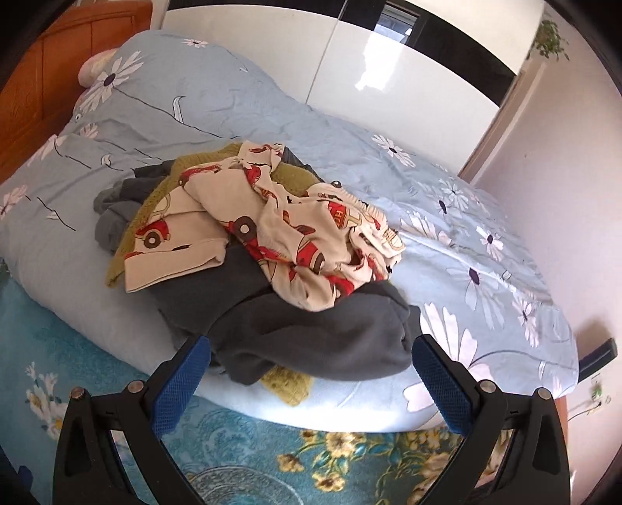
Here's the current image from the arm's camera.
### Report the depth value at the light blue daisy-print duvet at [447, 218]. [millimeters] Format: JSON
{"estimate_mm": 633}

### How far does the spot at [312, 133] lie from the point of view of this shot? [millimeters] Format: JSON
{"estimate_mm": 732}

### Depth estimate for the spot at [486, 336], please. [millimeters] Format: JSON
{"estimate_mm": 346}

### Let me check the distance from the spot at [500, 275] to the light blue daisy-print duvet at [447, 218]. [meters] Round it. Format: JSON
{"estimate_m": 0.24}

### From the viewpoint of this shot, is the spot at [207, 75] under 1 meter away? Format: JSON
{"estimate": true}

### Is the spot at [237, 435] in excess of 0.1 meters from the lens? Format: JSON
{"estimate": true}

